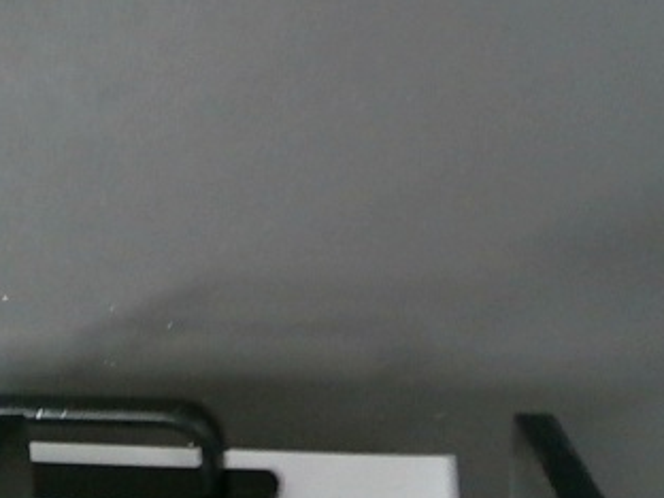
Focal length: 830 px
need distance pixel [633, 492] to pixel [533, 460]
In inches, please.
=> Just about 13.2 in.
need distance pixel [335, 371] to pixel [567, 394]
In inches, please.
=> Just about 4.6 in.
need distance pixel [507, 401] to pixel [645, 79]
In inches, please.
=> Just about 6.8 in.
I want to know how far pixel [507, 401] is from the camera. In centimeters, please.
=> Approximately 43.2 cm.
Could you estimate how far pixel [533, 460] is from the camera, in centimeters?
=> It's about 13.8 cm away.
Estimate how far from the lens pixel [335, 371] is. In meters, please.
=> Maybe 0.436 m.
